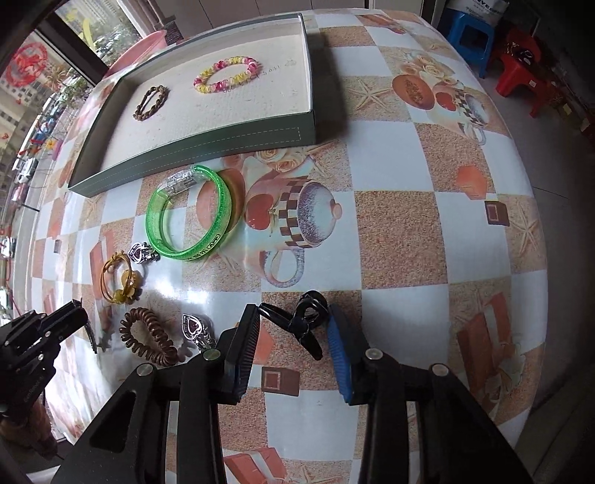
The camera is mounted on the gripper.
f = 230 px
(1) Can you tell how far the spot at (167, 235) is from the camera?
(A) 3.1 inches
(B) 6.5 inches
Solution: B
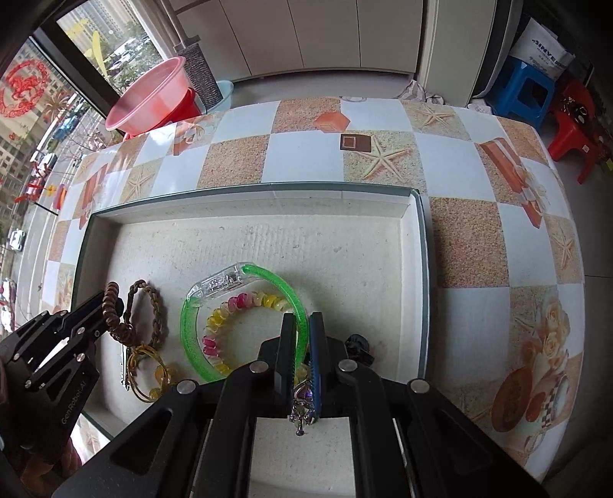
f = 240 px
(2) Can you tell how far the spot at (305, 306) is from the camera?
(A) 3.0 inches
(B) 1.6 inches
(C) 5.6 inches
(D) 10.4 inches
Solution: C
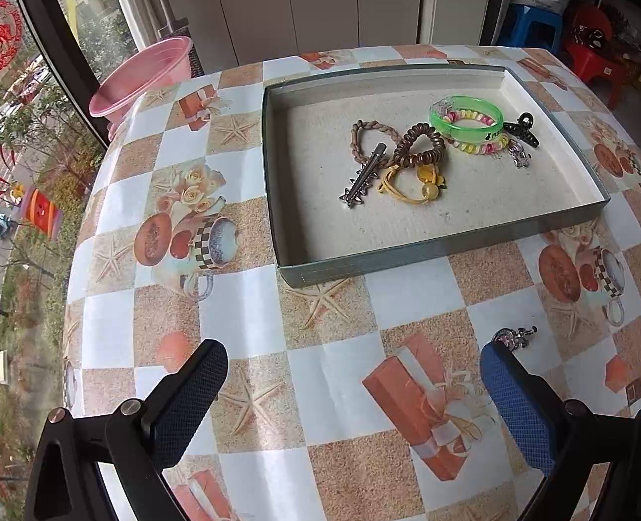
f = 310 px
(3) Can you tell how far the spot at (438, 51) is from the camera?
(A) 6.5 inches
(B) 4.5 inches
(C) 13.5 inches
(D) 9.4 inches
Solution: C
